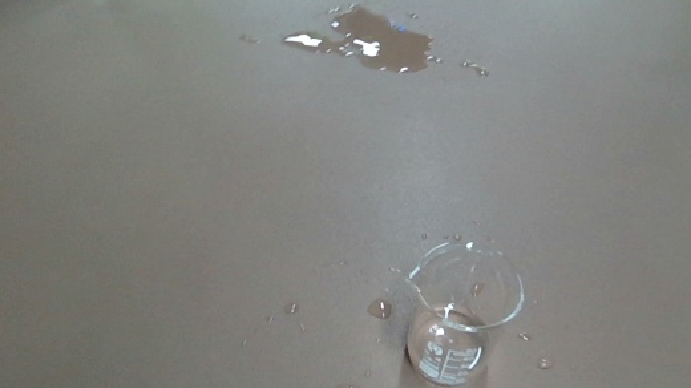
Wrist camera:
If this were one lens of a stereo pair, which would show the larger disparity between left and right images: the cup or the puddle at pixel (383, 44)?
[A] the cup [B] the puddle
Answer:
A
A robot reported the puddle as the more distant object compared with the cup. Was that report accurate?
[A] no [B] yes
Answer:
B
